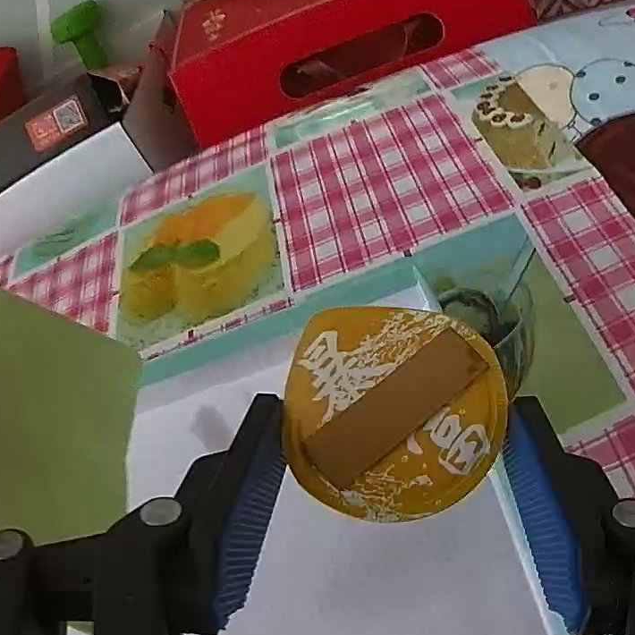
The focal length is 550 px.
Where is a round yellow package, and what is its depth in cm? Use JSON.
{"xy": [347, 349], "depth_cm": 11.7}
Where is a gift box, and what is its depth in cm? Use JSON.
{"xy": [263, 50], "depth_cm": 43.4}
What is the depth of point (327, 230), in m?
0.296
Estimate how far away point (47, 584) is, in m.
0.060
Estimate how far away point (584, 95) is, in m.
0.304
